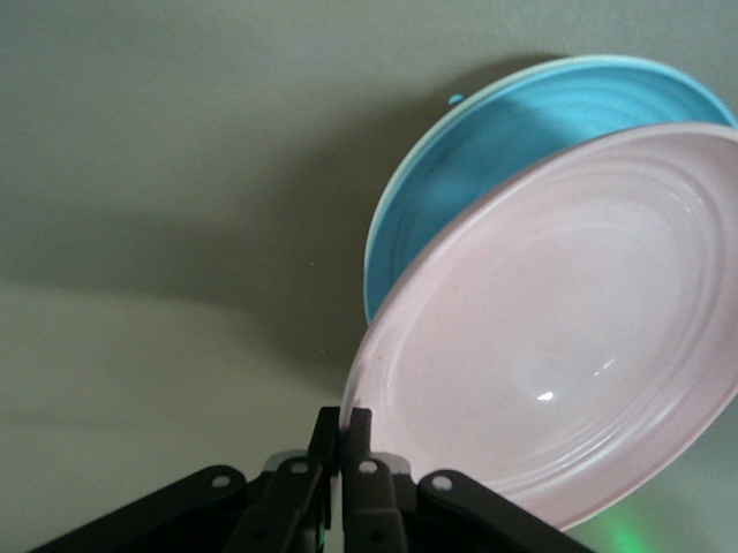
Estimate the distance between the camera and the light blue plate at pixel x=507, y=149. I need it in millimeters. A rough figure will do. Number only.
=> 207
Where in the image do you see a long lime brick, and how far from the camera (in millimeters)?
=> Not visible.
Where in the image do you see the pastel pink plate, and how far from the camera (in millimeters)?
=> x=564, y=335, 192 millimeters
